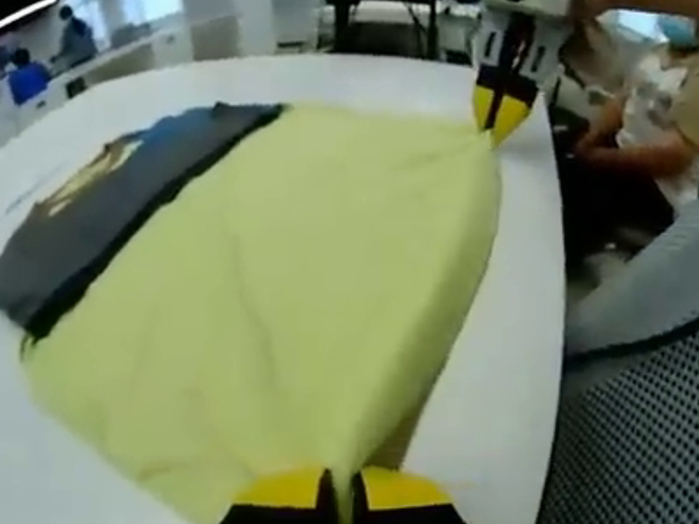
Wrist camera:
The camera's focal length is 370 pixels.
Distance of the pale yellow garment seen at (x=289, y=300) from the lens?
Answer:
18.0 cm.
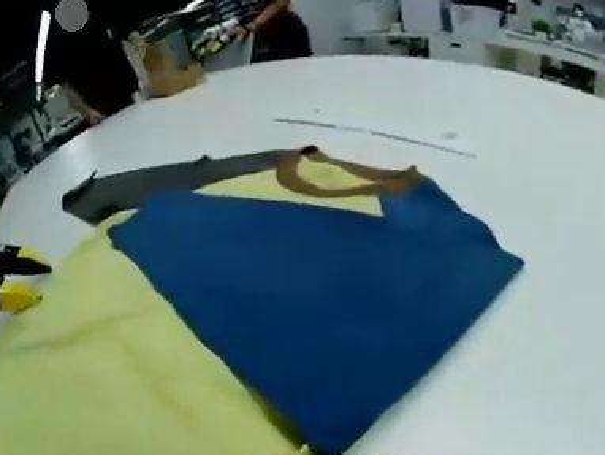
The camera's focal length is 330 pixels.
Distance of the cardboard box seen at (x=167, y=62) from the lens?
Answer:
113.7 cm.
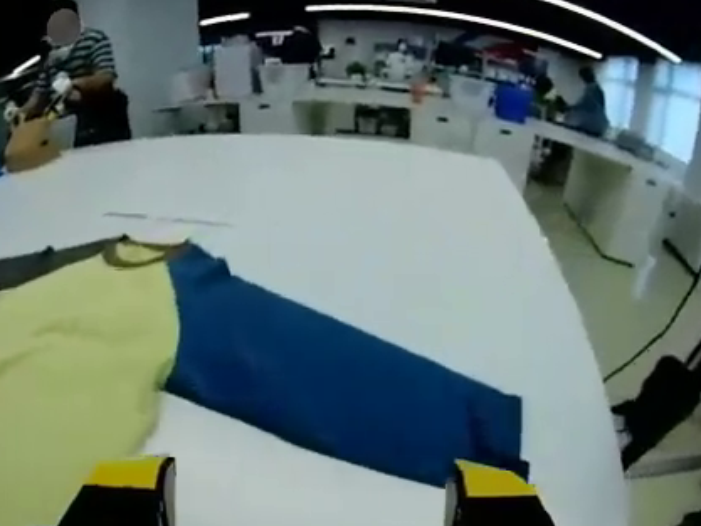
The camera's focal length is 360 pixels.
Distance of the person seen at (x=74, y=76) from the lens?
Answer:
109.0 cm.
